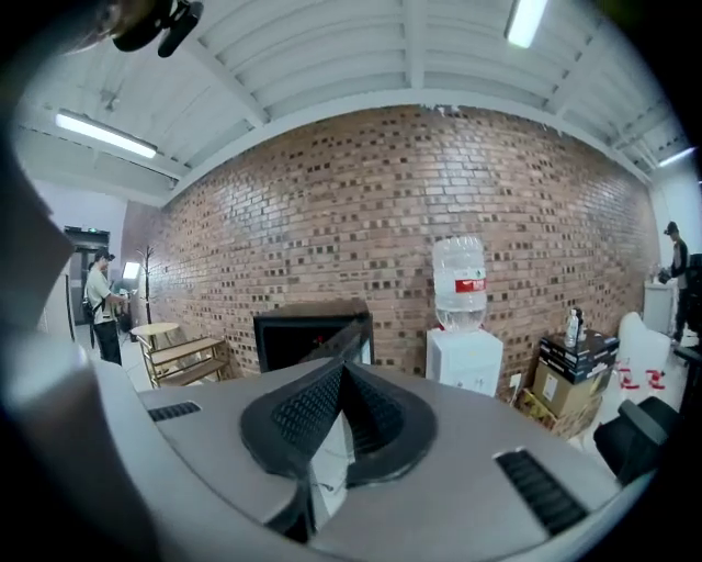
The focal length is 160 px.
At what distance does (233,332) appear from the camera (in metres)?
1.269

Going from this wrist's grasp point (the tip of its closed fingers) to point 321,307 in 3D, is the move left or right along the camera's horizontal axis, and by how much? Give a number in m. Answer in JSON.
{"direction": "left", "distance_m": 0.089}

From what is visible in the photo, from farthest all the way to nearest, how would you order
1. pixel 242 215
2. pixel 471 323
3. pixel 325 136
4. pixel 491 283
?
pixel 242 215
pixel 325 136
pixel 491 283
pixel 471 323

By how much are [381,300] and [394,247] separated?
1.070 feet

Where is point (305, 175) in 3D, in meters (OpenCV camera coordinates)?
(-0.299, -0.729, 1.114)

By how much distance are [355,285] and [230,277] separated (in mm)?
1092

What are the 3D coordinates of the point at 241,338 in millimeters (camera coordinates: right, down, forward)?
(-896, 566, 1242)

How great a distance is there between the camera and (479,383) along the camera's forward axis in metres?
0.544

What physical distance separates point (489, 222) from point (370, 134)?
101.9cm

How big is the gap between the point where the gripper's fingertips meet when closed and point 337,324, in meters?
0.394

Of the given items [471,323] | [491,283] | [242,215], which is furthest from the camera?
[242,215]

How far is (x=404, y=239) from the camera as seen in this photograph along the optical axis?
951mm

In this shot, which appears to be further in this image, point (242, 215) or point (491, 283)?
point (242, 215)

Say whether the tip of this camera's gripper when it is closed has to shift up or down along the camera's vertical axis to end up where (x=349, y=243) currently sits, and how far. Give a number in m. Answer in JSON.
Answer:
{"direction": "up", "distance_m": 0.241}

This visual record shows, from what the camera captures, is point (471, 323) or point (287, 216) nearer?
point (471, 323)

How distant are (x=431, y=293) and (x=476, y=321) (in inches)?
12.08

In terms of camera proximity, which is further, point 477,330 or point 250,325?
point 250,325

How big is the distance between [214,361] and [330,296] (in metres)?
1.371

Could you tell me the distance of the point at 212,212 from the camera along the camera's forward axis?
4.501 feet

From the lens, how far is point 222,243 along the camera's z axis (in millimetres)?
1314

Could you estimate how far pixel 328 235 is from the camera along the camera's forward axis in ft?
3.488

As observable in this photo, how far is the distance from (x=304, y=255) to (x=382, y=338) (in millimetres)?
741

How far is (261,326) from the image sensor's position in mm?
502

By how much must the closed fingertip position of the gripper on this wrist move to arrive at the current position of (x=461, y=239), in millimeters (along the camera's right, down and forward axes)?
(528, -203, 547)

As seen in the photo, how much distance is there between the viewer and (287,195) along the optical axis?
114.4 centimetres

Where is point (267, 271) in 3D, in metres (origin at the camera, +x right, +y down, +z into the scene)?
(-0.589, -0.010, 1.176)

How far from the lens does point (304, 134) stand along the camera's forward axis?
112.9 centimetres
